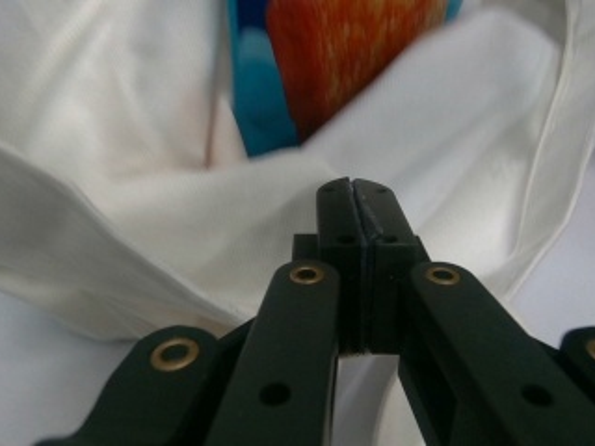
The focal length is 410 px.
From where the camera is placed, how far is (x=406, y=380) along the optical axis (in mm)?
81

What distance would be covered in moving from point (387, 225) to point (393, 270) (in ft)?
0.038

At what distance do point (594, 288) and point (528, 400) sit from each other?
0.174m

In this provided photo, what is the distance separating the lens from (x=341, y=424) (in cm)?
14.0

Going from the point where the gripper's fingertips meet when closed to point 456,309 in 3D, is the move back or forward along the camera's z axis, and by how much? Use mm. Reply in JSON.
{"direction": "back", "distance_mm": 45}

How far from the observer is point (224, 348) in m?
0.066

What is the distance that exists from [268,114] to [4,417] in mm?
132

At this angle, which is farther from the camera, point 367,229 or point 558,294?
point 558,294

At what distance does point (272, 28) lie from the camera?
0.373 feet

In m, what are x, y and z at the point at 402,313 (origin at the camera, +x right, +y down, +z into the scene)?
(0.021, 0.018, 0.081)

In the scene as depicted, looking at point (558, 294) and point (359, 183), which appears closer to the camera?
point (359, 183)

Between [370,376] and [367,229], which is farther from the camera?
[370,376]

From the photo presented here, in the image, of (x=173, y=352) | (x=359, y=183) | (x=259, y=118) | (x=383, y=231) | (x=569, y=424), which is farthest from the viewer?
(x=259, y=118)

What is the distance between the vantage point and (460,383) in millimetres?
55

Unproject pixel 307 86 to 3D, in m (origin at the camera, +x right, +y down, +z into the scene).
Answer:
(0.004, -0.046, 0.136)

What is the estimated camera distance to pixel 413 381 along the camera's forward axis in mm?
77

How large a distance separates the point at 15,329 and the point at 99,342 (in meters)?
0.029

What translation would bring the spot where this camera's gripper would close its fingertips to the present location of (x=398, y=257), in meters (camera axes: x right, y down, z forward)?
(0.003, 0.005, -0.030)

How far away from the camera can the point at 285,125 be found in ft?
0.489

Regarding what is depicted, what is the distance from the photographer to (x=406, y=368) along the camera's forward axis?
0.081 meters

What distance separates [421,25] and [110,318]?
0.145m

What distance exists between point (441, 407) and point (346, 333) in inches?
1.00

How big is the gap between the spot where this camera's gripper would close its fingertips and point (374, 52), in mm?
67

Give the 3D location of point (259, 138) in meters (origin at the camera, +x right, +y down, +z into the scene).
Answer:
(-0.014, -0.032, 0.155)

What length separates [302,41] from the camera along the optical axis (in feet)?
0.394

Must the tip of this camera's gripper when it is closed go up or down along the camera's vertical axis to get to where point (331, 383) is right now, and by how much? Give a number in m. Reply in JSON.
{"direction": "down", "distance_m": 0.021}

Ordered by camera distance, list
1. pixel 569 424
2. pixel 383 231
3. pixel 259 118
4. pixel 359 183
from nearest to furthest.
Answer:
1. pixel 569 424
2. pixel 383 231
3. pixel 359 183
4. pixel 259 118
